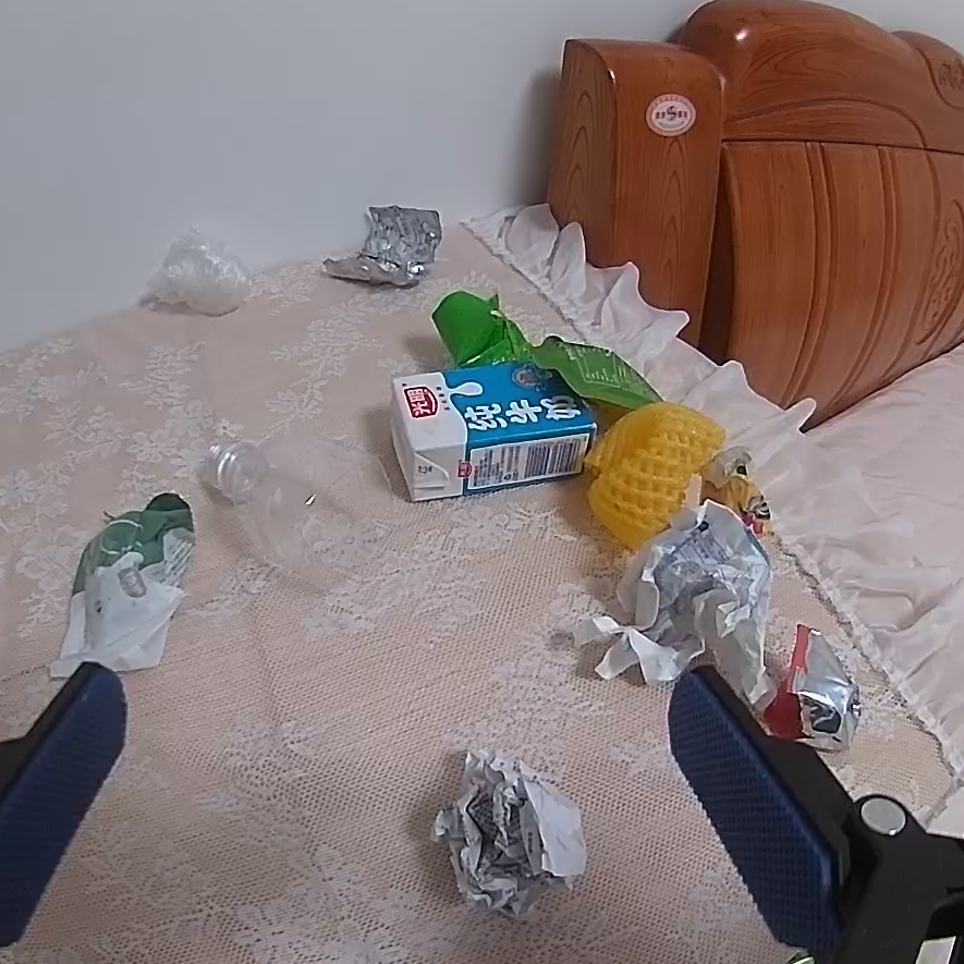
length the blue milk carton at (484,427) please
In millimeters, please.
113mm

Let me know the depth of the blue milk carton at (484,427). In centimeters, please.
35.7cm

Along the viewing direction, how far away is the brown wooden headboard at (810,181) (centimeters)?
55.9cm

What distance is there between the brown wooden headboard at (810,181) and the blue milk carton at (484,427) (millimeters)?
534mm

